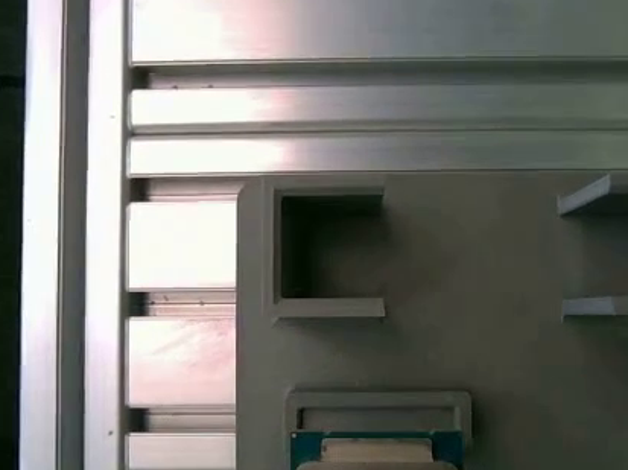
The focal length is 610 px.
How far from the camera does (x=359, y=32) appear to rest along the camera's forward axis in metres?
0.216

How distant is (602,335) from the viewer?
0.193m

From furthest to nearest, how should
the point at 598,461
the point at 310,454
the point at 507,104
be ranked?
the point at 507,104
the point at 598,461
the point at 310,454

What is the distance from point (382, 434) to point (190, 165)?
0.371ft

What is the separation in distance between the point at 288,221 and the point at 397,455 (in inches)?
2.82

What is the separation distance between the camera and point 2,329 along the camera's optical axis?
1.059 metres

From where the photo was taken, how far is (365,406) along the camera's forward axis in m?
0.185

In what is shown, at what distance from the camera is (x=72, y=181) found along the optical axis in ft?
0.715

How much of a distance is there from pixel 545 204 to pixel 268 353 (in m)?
0.105

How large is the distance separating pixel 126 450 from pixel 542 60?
0.198 m

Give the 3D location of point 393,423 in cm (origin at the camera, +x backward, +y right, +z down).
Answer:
(-18.5, 2.5, 5.9)

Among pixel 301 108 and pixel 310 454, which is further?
pixel 301 108

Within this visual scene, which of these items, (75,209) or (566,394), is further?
(75,209)

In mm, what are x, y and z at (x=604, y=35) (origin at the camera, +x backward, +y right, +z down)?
(-211, 102, -70)

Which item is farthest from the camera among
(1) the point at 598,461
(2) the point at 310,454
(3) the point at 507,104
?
(3) the point at 507,104

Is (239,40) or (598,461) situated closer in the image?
(598,461)

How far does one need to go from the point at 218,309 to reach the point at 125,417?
0.049 m

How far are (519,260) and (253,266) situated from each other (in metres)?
0.089

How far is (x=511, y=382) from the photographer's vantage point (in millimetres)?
193

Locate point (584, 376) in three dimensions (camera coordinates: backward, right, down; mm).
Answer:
(-192, 89, 46)

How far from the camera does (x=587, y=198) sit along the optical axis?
174 mm

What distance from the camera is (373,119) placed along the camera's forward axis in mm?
213

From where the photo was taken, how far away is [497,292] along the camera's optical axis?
0.646ft
